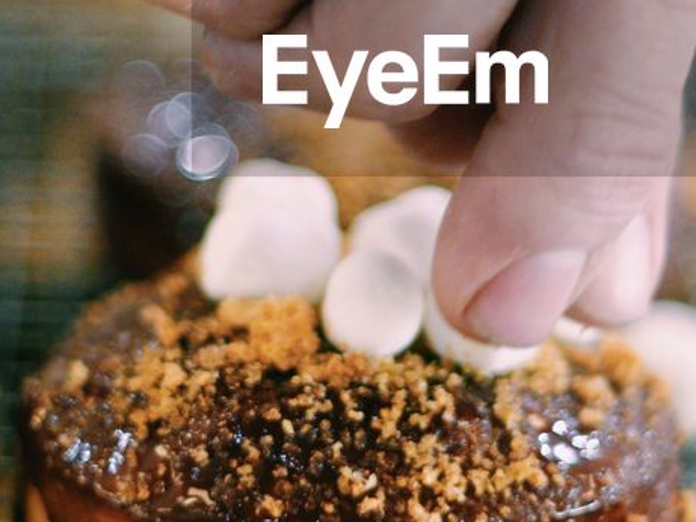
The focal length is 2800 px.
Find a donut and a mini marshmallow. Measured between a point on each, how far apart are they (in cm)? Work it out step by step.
Donut: at (338, 495), depth ~ 32.1 cm
Mini marshmallow: at (269, 251), depth ~ 34.4 cm
Difference in the image plane ~ 2.8 cm
Depth difference = 34.4 - 32.1 = 2.3 cm
Distance = sqrt(difference in the image plane**2 + depth difference**2) = sqrt(2.8**2 + 2.3**2) = 3.6 cm
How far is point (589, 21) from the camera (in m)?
0.286
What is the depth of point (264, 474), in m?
0.322
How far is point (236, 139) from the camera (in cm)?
43.4
